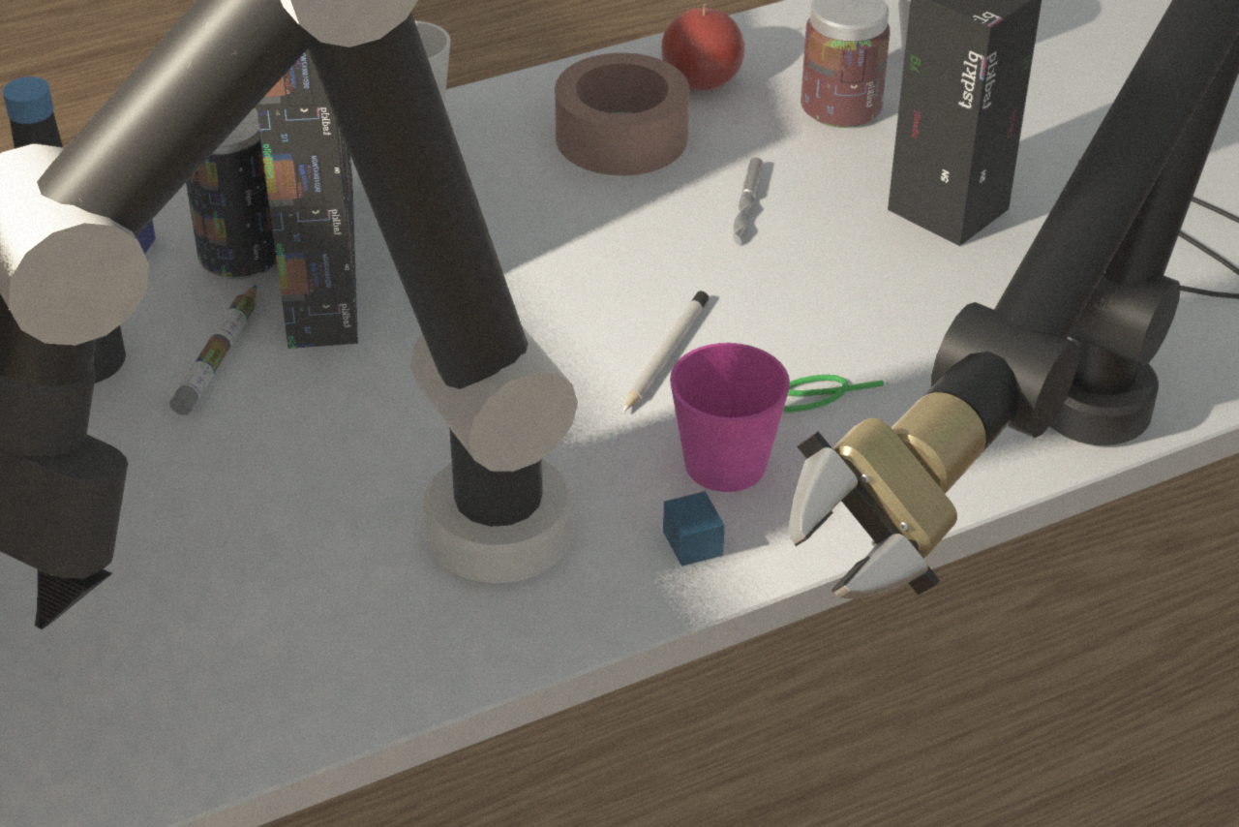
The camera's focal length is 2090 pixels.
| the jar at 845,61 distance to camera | 1.70 m |
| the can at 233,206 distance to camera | 1.54 m |
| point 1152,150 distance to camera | 1.28 m |
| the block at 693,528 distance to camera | 1.35 m |
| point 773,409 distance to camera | 1.37 m |
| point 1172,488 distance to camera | 2.30 m |
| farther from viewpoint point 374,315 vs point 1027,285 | point 374,315 |
